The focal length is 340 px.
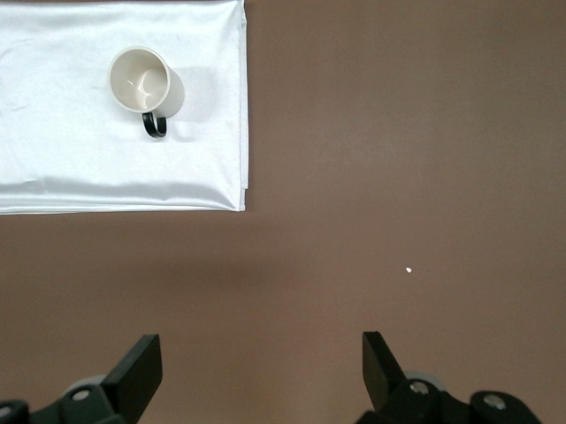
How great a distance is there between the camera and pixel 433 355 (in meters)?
0.616

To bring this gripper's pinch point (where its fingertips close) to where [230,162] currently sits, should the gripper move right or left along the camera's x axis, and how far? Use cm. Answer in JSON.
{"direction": "left", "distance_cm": 8.3}

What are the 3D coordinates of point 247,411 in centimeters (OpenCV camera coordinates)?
(-7.0, 36.8, 63.1)

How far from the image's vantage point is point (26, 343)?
0.631 metres

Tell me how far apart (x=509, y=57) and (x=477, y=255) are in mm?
338

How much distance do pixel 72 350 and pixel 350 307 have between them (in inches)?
20.51

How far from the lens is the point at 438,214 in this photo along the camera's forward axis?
59.3 cm

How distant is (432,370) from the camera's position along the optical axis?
618 mm

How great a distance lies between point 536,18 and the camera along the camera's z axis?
559 mm

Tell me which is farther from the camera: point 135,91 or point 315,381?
point 315,381

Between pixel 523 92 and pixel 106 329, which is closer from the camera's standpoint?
pixel 523 92

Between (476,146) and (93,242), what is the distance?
0.693 m

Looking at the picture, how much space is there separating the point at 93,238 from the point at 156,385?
0.552 m

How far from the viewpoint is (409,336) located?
2.013ft

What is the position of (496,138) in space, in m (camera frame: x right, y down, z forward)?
(0.361, -0.128, 0.579)

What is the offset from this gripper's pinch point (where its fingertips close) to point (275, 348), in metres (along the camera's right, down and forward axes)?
(-0.006, 0.186, 0.457)

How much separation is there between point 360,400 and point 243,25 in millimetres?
694

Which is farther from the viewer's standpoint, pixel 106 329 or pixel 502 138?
pixel 106 329

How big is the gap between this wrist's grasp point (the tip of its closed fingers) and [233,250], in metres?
0.451

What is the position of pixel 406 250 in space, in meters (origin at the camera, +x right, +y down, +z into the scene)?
(0.213, 0.065, 0.601)

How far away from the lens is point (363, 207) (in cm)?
59.6

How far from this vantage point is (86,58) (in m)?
0.583

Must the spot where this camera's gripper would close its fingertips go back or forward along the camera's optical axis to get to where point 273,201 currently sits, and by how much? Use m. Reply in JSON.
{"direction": "forward", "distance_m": 0.435}

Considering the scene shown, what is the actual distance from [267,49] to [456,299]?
1.790 ft

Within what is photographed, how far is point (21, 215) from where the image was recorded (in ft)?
1.996
